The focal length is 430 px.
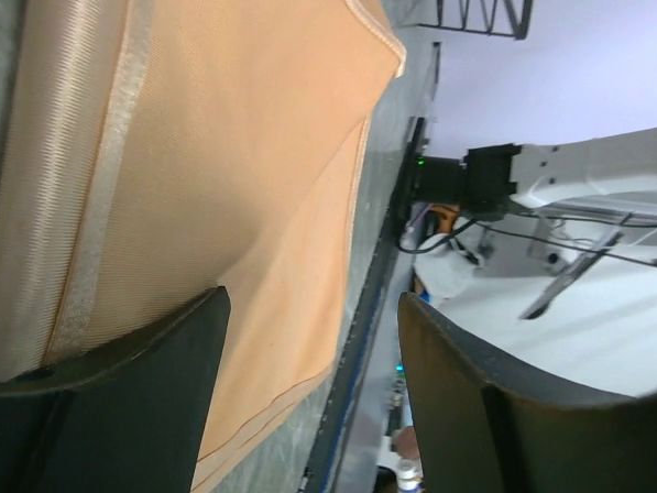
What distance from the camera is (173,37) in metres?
0.109

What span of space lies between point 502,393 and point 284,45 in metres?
0.148

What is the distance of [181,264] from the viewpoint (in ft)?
0.430

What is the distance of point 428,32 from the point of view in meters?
0.590

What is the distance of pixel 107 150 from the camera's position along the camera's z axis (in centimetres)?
9.5

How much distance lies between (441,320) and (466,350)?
2.1 centimetres

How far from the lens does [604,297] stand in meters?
1.100

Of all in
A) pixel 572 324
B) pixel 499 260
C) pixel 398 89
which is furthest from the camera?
pixel 572 324

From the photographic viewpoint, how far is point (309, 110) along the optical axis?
0.196 m

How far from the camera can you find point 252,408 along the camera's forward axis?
7.68 inches

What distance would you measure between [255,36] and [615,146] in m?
0.402

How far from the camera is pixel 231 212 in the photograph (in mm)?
151

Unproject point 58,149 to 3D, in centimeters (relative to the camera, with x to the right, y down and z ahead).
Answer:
(-5.3, -1.9, 8.4)

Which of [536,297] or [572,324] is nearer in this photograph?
[536,297]

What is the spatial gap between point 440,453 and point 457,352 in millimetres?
22

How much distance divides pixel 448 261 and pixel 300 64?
0.794m

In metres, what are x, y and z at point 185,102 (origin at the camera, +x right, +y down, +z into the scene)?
(-0.039, -0.039, 0.118)

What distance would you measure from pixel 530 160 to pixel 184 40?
0.450 meters

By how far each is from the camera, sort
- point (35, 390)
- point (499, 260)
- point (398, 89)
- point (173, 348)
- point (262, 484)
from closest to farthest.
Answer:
point (35, 390)
point (173, 348)
point (262, 484)
point (398, 89)
point (499, 260)

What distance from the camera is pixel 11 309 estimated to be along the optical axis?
8.2 cm

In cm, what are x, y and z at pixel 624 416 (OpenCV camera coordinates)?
(2.8, 1.6, 4.0)

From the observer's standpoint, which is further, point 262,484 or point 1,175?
point 262,484

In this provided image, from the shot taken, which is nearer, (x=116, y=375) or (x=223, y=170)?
(x=116, y=375)
